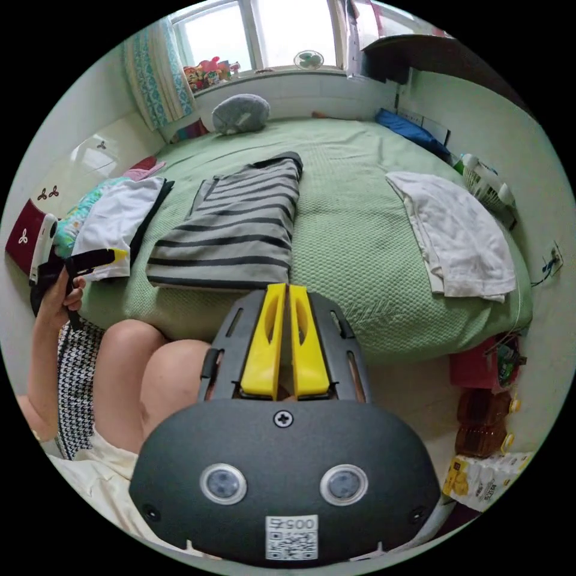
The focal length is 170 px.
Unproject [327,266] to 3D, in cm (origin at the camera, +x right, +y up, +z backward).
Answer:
(5.5, 3.8, -24.0)

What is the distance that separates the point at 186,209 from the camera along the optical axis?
1.240 feet

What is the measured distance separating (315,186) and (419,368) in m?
0.77

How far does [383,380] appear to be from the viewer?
0.55 meters

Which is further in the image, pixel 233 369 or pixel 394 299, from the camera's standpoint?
pixel 394 299

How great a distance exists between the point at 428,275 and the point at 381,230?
11.6cm

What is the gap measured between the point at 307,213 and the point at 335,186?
11.1 cm

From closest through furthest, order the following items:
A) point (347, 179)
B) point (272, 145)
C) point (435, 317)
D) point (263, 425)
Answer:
point (263, 425) < point (435, 317) < point (347, 179) < point (272, 145)

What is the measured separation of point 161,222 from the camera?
0.37m

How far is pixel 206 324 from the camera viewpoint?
250 millimetres

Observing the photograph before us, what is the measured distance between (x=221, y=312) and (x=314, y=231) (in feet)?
0.66

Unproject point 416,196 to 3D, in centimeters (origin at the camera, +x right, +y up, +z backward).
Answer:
(26.3, 19.8, -25.7)

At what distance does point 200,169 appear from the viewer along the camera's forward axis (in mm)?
497

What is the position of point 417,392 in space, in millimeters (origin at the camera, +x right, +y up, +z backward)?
(525, -417, -497)

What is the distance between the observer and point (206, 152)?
62.9 cm

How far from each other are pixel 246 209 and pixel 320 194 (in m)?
0.16

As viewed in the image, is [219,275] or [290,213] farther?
[290,213]

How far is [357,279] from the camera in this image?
0.23 meters

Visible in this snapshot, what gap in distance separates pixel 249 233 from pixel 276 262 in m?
0.07

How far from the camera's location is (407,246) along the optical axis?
25.8cm

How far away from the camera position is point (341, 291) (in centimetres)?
22.5

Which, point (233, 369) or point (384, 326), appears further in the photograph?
point (384, 326)

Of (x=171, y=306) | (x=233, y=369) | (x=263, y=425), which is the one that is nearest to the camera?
(x=263, y=425)
